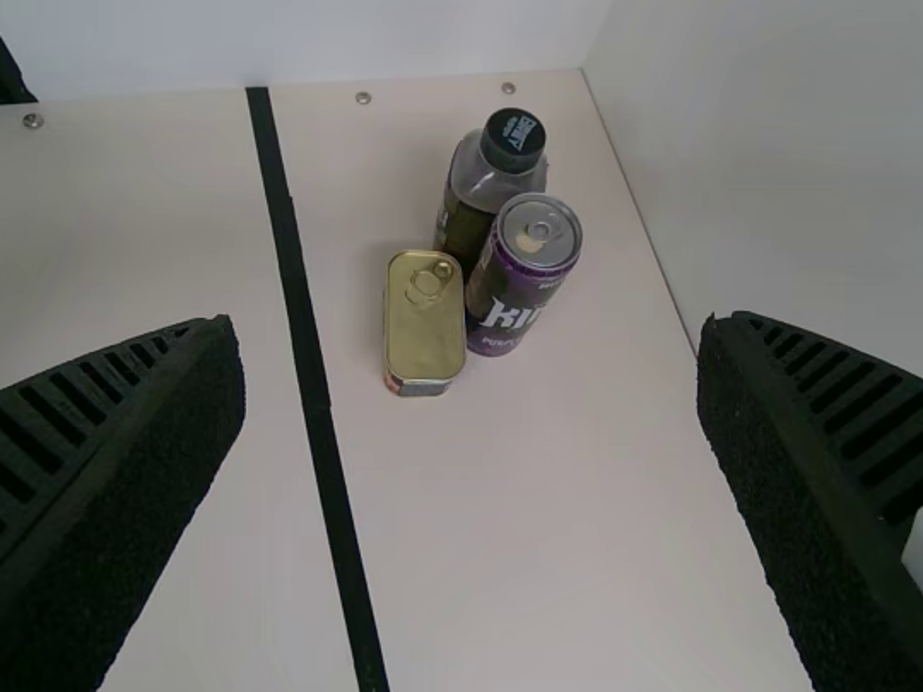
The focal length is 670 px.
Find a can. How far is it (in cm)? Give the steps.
Position in the image: (535, 243)
Endpoints: (481, 257), (552, 293)
Apparent span = sqrt((552 - 481)**2 + (293 - 257)**2) = 80 px
True span ~ 5.0 cm
Depth = focal length * true span / apparent span = 670 * 5.0 / 80 = 41.9 cm
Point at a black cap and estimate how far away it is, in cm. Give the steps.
Position in the image: (511, 140)
Endpoints: (484, 131), (543, 151)
Apparent span = sqrt((543 - 484)**2 + (151 - 131)**2) = 62 px
True span ~ 3.8 cm
Depth = focal length * true span / apparent span = 670 * 3.8 / 62 = 41.1 cm
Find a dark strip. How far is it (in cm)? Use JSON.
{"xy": [359, 622], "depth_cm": 42.9}
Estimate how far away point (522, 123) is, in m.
0.425
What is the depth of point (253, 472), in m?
0.452
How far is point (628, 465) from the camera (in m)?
0.520
